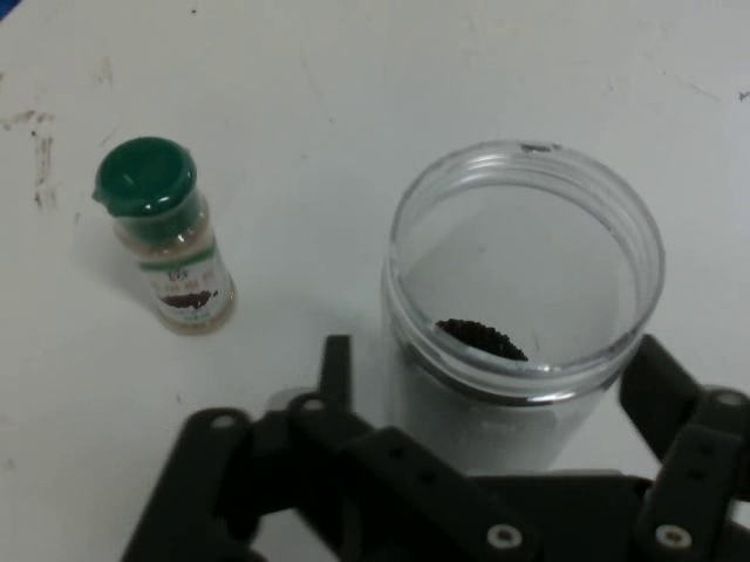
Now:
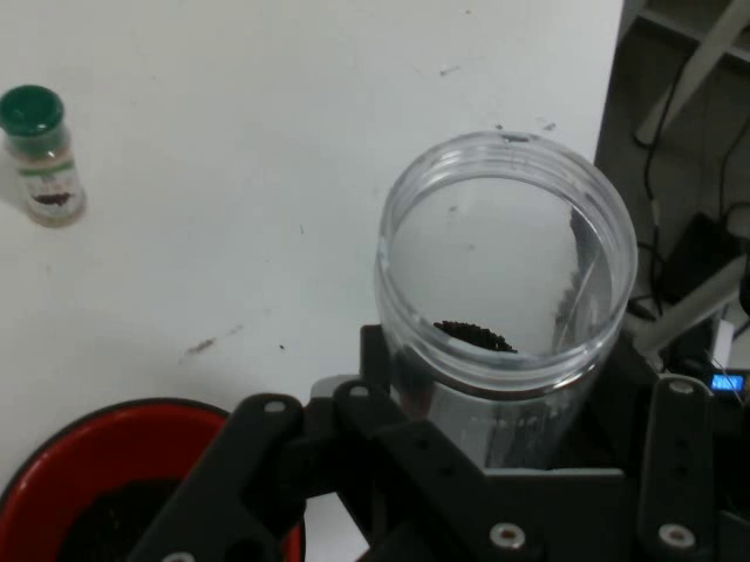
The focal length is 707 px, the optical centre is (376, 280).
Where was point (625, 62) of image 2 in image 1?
out of view
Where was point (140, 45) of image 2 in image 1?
[313, 77]
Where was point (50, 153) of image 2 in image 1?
[180, 238]
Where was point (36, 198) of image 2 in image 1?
[165, 300]
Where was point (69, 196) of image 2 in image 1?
[210, 294]
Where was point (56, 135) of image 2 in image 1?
[185, 209]
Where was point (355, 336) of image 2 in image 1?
hidden
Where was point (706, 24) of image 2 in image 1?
out of view
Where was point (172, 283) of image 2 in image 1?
hidden
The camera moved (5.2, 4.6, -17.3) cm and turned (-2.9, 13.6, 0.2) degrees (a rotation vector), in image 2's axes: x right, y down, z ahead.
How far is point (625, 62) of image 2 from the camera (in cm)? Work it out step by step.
Match in image 1: out of view, so can't triangulate
Depth: about 140.6 cm
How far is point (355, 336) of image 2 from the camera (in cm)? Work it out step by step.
Match in image 1: hidden, so can't triangulate
Depth: about 49.0 cm
